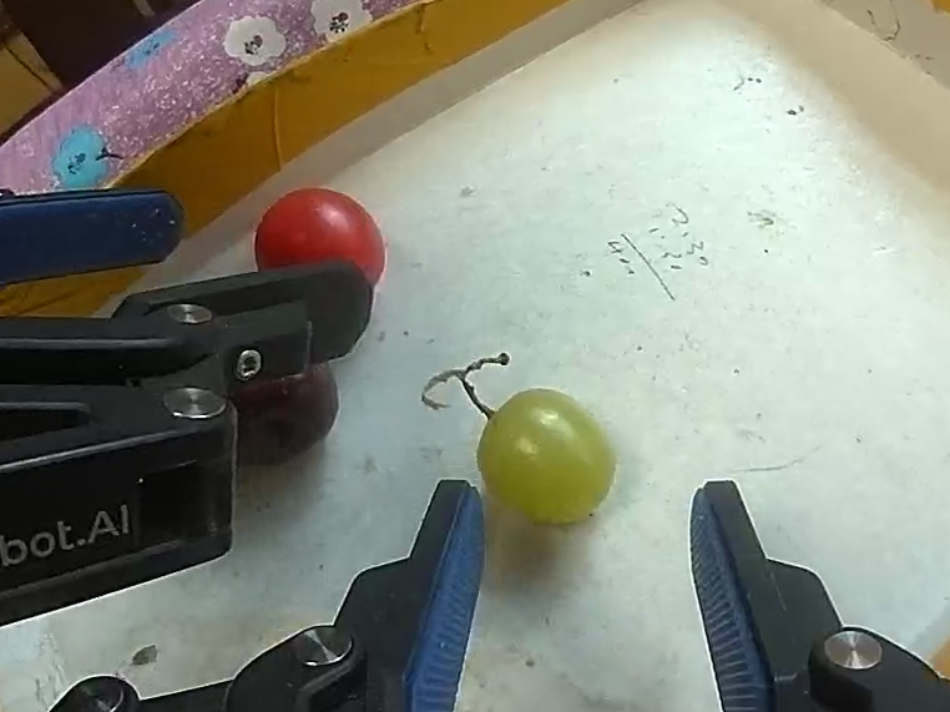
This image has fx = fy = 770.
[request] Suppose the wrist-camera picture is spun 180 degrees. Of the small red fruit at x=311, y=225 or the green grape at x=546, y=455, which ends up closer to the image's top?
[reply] the green grape
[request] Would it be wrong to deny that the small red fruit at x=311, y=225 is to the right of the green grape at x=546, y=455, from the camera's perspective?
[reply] no
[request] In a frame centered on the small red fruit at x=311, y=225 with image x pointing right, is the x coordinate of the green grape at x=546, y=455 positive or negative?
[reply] positive
